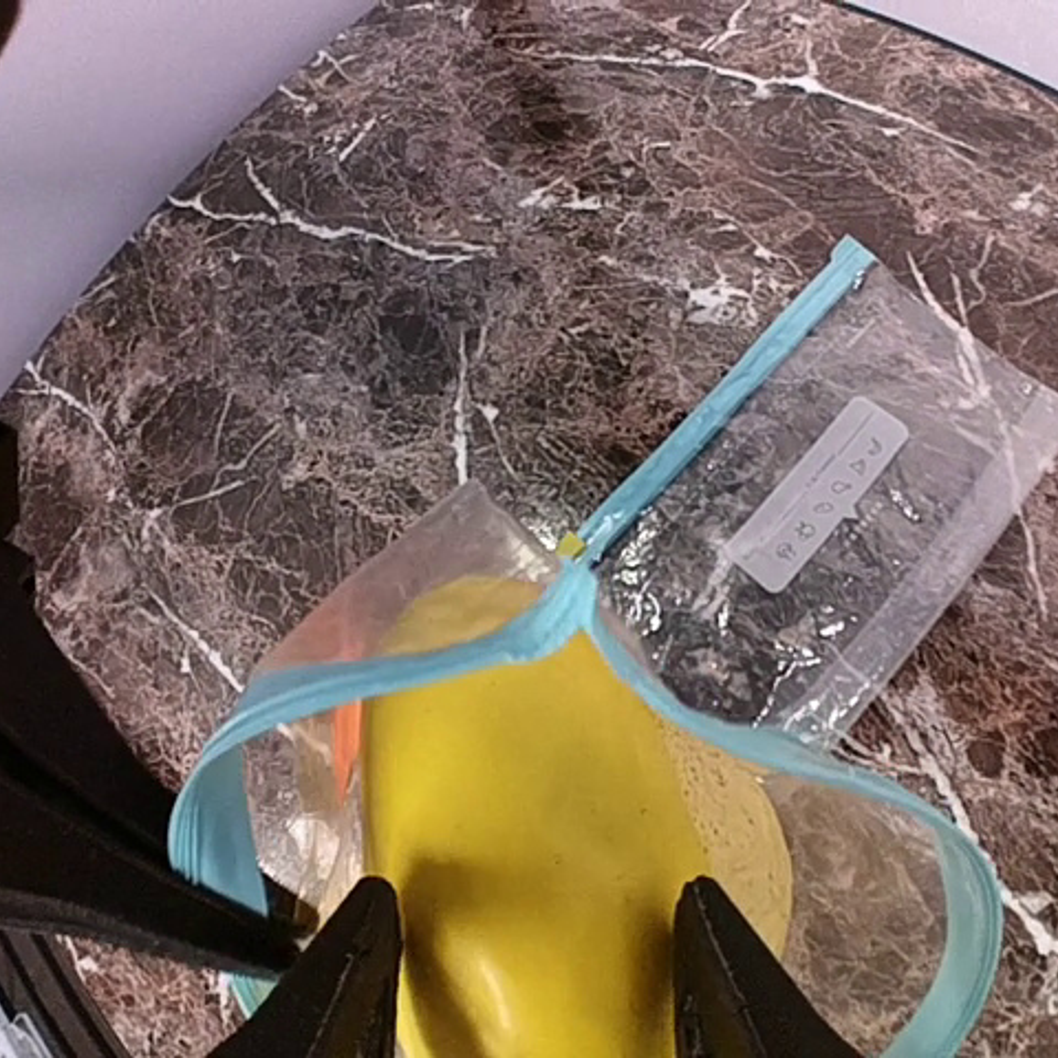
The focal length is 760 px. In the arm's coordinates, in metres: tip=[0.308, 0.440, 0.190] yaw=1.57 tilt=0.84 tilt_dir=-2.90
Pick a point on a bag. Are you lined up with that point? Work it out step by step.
Bag: at (538, 871)
Going straight down, the gripper lands at: (538, 913)
Offset right in the picture ≈ 0.000 m
Offset up in the picture ≈ 0.006 m
Picture right, in the arm's axes = (cos(yaw), sin(yaw)) = (cos(1.57), sin(1.57)) = (0.001, 1.000)
Picture up, in the arm's axes = (-sin(yaw), cos(yaw)) = (-1.000, 0.001)
Move = offset right × picture right + offset up × picture up = 0.000 × (0.001, 1.000) + 0.006 × (-1.000, 0.001) = (-0.006, 0.000) m
Goal = tip + move = (0.308, 0.440) + (-0.006, 0.000) = (0.302, 0.440) m
Length of the move = √((-0.006)² + 0.000²) = 0.006 m
Lined up (within 0.02 m)? 0.006 < 0.02, so yes
